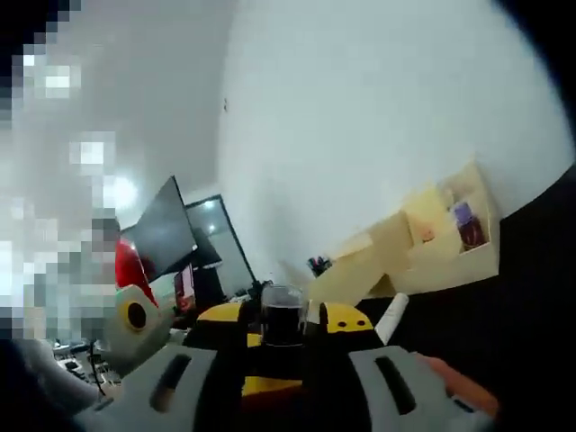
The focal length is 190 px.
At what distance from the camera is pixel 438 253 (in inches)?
10.35

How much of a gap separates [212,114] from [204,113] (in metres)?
0.090

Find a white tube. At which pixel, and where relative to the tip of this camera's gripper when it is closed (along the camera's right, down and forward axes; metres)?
(392,317), offset (0.147, 0.096, 0.092)

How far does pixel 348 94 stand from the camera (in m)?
0.459

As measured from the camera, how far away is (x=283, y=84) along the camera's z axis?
27.09 inches

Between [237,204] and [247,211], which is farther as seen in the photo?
[237,204]

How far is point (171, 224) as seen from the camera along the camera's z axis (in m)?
0.751

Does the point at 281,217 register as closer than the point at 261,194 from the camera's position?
Yes

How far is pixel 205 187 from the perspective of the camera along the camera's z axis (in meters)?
2.677

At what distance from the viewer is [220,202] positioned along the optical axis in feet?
9.126

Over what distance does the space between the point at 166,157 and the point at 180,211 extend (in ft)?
4.901

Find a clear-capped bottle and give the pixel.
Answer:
(283,319)

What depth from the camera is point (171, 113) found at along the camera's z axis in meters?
1.328

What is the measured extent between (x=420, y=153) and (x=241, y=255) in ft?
8.310

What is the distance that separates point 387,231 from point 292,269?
103.1 cm

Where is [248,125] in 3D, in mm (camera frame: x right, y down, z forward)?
(-243, -583, 1127)

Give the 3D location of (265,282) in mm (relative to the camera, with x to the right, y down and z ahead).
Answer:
(-174, 575, 1552)

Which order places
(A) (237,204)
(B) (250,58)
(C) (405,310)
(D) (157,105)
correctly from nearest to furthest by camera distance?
(C) (405,310) → (B) (250,58) → (D) (157,105) → (A) (237,204)

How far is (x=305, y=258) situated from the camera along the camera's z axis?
1.071m
